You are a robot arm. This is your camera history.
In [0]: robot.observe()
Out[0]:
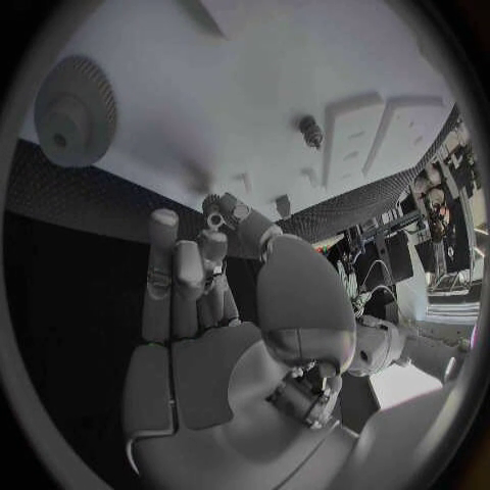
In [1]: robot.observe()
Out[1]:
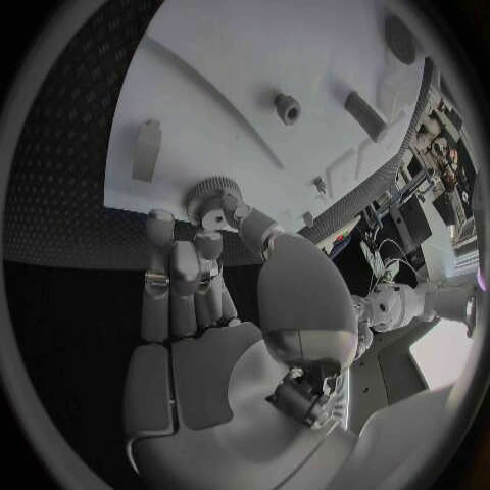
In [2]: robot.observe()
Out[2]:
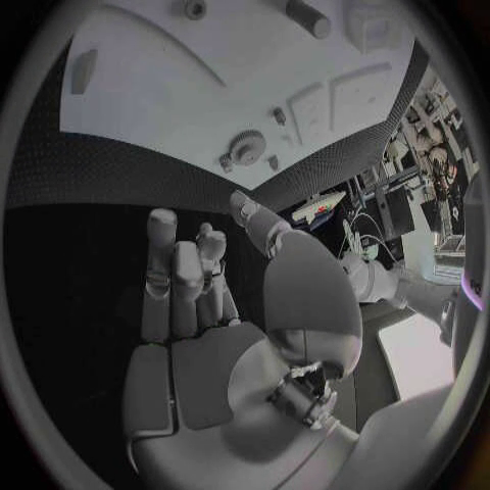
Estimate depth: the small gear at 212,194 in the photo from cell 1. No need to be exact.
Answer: 0.12 meters
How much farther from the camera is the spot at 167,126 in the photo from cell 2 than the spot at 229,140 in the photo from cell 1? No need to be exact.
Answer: 0.03 meters
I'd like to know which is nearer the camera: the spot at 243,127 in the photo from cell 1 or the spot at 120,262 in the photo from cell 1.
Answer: The spot at 243,127 in the photo from cell 1
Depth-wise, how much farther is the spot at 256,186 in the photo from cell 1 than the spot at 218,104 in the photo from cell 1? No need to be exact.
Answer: 0.08 meters
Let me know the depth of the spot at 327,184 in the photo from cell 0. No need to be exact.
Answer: 0.16 meters
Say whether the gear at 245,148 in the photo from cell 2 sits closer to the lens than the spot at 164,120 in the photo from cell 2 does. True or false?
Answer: False
